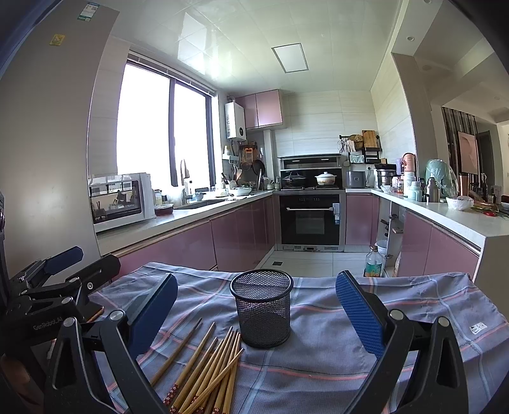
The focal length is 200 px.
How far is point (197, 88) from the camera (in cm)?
189.5
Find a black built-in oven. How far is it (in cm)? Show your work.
Pixel: (310, 219)
Opposite edges: (280, 219), (340, 218)
Size in the image = sqrt((340 - 280)^2 + (219 - 218)^2) = 60 px
Real size ≈ 76.3 cm
Distance = focal length * real size / size in the image = 200 * 76.3 / 60 = 254.3 cm
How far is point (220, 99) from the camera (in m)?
2.28
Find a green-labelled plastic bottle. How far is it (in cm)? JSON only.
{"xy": [373, 261], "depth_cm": 149.6}
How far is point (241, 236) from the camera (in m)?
1.64
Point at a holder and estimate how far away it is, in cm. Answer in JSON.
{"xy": [261, 307], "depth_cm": 23.1}
